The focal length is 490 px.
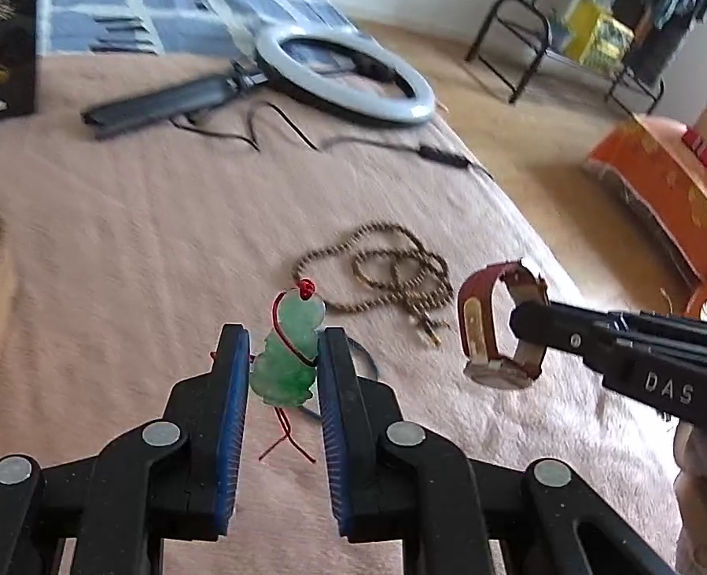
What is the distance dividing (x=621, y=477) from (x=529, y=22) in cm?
209.1

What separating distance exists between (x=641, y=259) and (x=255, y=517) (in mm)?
1573

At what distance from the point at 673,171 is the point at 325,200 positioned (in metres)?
1.48

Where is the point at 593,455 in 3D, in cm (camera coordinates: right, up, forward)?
(21.0, -14.9, 36.7)

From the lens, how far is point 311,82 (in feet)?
1.66

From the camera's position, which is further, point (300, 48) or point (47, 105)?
point (300, 48)

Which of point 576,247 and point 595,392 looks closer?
point 595,392

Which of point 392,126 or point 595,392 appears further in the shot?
point 392,126

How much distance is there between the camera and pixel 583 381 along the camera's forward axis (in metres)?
0.42

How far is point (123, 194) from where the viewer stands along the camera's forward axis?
1.107 feet

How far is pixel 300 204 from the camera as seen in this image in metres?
0.41

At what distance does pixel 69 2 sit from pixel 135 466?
707 millimetres

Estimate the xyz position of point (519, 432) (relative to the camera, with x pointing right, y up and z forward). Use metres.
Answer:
(0.131, -0.115, 0.354)

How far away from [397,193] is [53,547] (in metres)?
0.45

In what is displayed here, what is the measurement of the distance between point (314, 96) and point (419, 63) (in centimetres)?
132.8

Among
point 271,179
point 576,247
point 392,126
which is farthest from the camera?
point 576,247

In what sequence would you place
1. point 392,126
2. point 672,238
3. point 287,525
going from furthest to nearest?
point 672,238
point 392,126
point 287,525

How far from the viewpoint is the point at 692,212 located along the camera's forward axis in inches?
52.31

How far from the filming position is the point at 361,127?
53.3cm

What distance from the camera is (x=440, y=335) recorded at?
381 mm

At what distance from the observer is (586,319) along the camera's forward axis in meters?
0.20

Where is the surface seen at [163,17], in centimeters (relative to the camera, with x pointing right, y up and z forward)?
(-25.8, 37.4, 56.3)

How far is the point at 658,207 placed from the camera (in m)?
1.43
